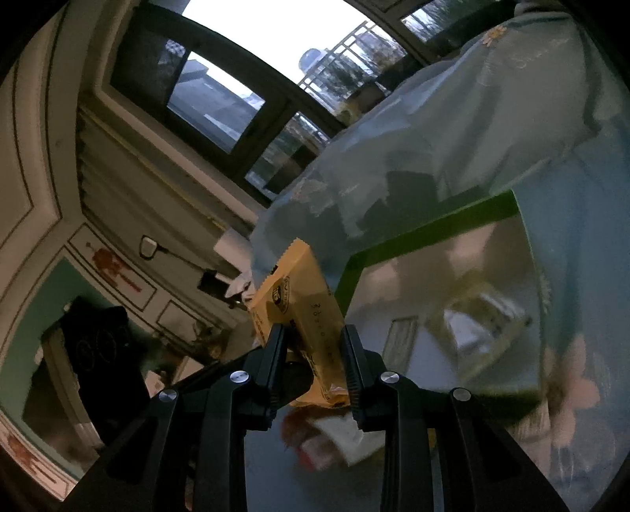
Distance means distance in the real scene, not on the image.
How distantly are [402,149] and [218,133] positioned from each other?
1.19 metres

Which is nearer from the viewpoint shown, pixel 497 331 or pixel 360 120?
pixel 497 331

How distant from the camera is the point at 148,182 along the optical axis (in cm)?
124.6

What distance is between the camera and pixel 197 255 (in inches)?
64.47

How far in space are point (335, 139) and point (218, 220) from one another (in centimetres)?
99.8

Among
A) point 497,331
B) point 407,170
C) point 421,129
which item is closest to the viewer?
point 497,331

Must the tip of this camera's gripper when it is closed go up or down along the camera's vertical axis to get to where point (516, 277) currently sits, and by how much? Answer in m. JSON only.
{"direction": "up", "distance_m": 0.027}

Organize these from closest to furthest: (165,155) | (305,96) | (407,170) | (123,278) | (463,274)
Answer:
(463,274)
(407,170)
(305,96)
(165,155)
(123,278)

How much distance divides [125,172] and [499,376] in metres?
1.98

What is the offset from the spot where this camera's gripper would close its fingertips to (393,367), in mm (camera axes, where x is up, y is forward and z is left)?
(-78, 124, -92)

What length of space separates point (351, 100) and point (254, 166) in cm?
67.4

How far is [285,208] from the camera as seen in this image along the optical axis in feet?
2.11

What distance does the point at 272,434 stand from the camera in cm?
32.9

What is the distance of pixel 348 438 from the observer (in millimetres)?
164

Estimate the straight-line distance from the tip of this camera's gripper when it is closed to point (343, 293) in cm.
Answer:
23.3

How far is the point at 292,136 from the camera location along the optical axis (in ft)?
3.73

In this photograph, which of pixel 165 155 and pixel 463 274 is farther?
pixel 165 155

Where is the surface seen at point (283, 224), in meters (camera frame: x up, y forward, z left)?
(0.124, 0.674, 0.082)

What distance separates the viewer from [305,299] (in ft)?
0.37

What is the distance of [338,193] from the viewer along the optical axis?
51.4 centimetres

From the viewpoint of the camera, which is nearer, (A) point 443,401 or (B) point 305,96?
(A) point 443,401

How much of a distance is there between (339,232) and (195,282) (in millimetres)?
1817

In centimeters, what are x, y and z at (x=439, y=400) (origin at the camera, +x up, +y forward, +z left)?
(-4.4, 6.5, -4.3)

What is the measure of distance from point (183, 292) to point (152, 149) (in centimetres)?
149.4

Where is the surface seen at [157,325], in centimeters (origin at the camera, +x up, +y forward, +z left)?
(-57.2, 201.9, 154.8)

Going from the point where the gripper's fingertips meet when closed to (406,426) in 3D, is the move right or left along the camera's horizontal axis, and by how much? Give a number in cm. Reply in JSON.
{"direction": "right", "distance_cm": 2.5}

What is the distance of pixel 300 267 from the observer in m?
0.12
